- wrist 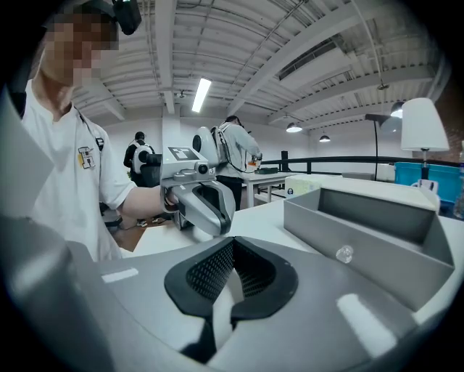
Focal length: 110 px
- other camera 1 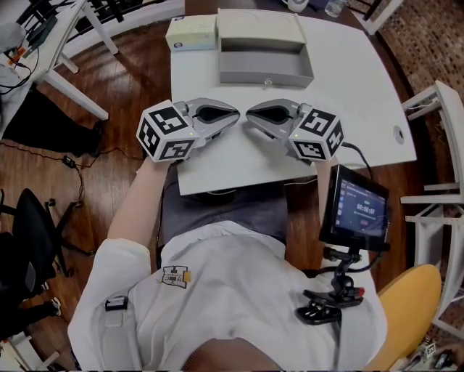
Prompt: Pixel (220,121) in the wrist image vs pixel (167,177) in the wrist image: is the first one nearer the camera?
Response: no

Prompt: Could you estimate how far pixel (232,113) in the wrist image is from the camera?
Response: I'd say 10.3 feet.

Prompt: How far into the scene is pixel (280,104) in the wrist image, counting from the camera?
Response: Roughly 9.9 feet.

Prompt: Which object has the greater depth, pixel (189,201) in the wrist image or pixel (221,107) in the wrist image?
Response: My answer is pixel (221,107) in the wrist image.

